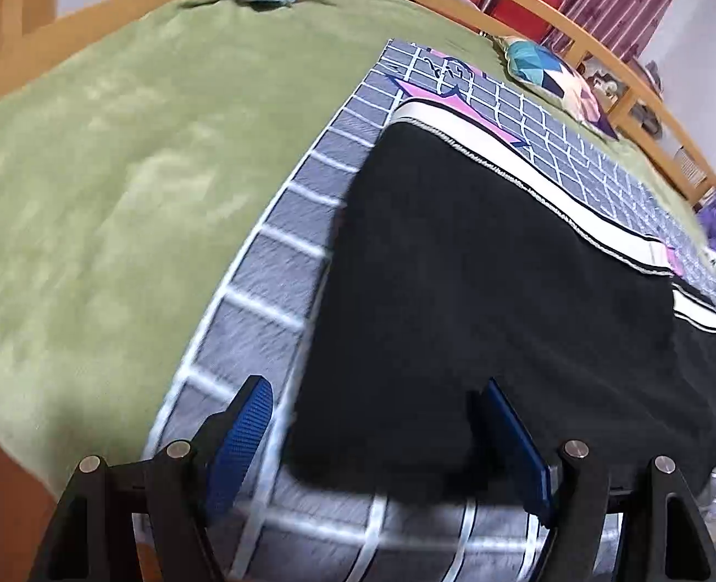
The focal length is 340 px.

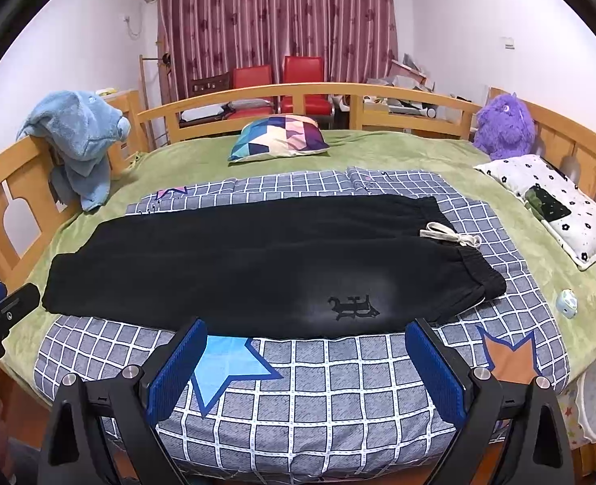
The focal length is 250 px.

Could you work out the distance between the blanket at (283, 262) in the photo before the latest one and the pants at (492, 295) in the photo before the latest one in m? roughly 0.105 metres
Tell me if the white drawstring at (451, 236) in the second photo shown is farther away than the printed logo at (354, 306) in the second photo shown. Yes.
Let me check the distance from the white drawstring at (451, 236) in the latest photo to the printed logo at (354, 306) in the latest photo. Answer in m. Roughly 0.254 metres in a straight line.
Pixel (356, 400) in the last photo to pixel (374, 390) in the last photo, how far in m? 0.026 metres
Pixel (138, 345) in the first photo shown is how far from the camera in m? Pixel (138, 345) in the first photo shown sits about 0.110 metres away.
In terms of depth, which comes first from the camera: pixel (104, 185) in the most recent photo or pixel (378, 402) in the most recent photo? Pixel (378, 402) in the most recent photo is in front.
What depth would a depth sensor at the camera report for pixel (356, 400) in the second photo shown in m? 0.246 metres from the camera.
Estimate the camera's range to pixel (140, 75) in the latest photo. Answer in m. The depth is 1.554 metres.
